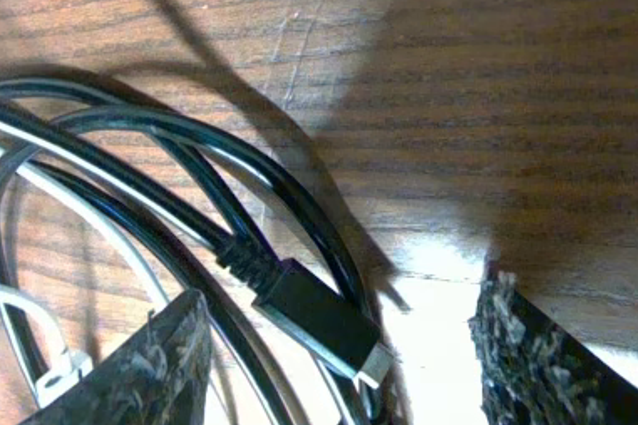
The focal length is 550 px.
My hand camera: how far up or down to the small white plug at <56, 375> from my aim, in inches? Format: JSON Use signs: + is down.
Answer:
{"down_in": 2.0}
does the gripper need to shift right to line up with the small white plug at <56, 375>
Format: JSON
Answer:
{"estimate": false}
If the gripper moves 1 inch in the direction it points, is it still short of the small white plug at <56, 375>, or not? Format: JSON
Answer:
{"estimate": true}
